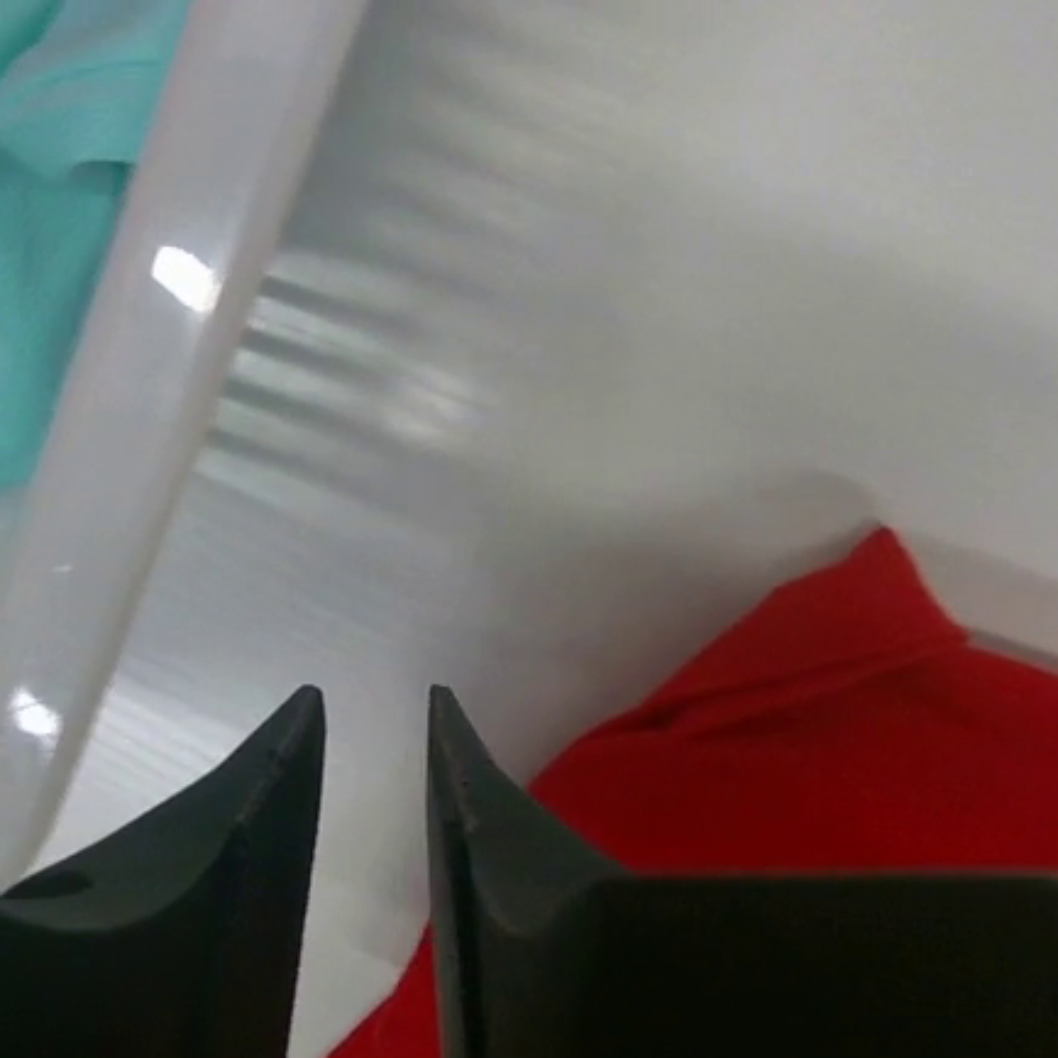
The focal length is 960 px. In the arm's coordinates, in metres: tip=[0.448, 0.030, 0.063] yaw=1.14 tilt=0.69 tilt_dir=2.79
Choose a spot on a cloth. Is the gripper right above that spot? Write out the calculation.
Cloth: pixel (839, 734)
Where the gripper would land: (395, 629)
Offset right in the image ≈ 0.088 m
Offset up in the image ≈ -0.017 m
Image right, in the arm's axes = (cos(yaw), sin(yaw)) = (cos(1.14), sin(1.14)) = (0.418, 0.909)
Image up, in the arm's axes = (-sin(yaw), cos(yaw)) = (-0.909, 0.418)
Move = offset right × image right + offset up × image up = 0.088 × (0.418, 0.909) + (-0.017) × (-0.909, 0.418) = (0.052, 0.073) m
Target = tip + move = (0.448, 0.030) + (0.052, 0.073) = (0.500, 0.103) m
Length of the move = √(0.052² + 0.073²) = 0.090 m
Lined up (within 0.02 m)? 0.090 ≥ 0.02, so no
